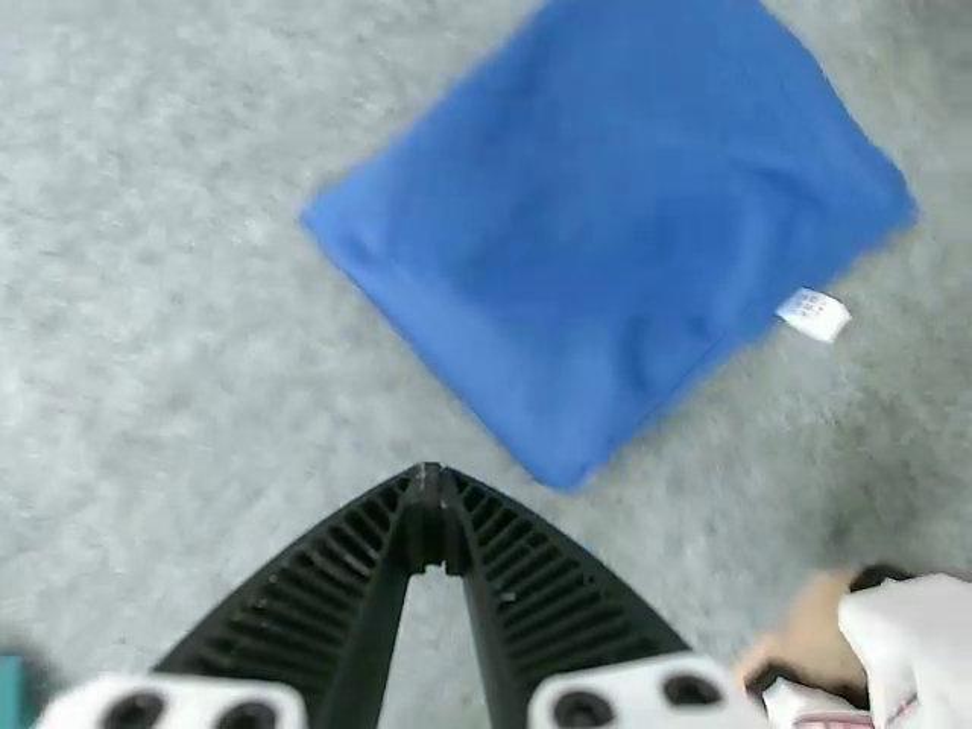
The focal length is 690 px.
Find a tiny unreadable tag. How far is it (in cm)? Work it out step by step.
Location: (814, 315)
Opposite edges: (788, 299), (842, 329)
Span in pixels = √((842 - 788)² + (329 - 299)²) = 62 px
True span ≈ 2.4 cm
Depth = focal length × true span / span in pixels = 690 × 2.4 / 62 = 26.7 cm
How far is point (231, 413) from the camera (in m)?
0.259
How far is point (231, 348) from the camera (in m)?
0.260
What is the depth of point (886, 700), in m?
0.242
